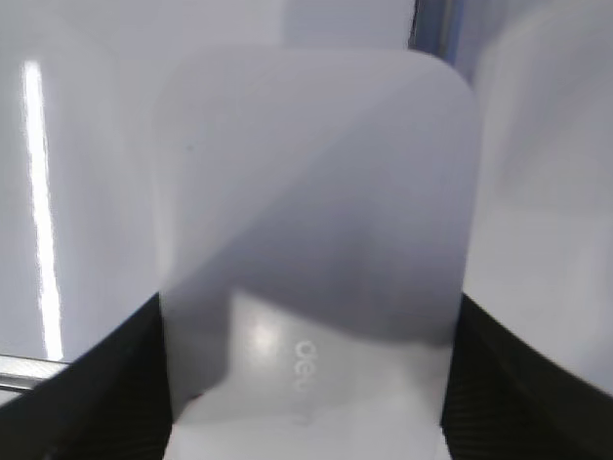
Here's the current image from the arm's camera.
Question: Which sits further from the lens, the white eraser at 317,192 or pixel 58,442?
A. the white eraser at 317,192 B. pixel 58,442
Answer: A

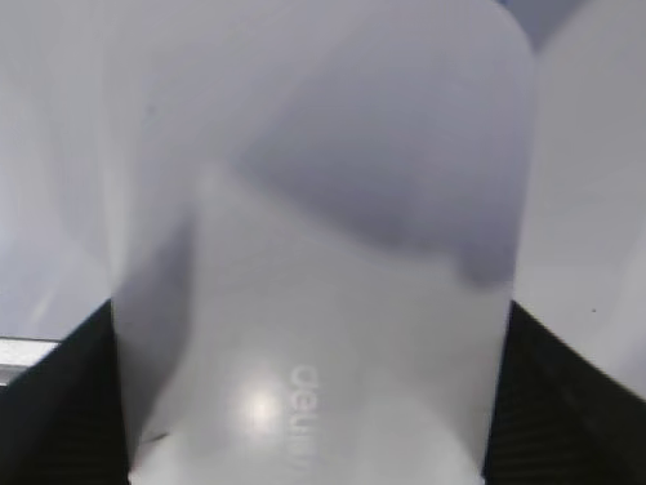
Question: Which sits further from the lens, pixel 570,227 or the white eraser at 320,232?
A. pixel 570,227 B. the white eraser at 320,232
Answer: A

